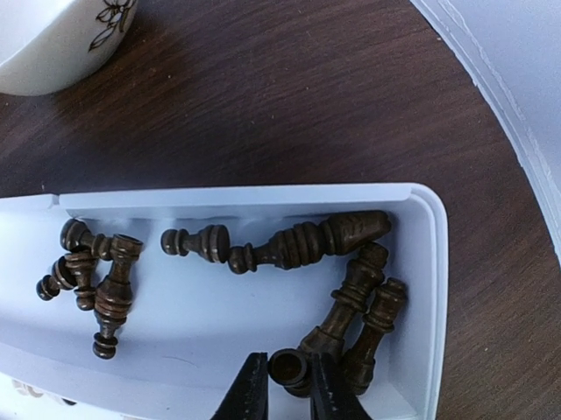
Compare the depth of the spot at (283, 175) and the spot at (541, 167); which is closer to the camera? The spot at (283, 175)
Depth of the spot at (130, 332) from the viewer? 11.6 cm
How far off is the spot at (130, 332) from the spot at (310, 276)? 8.7 cm
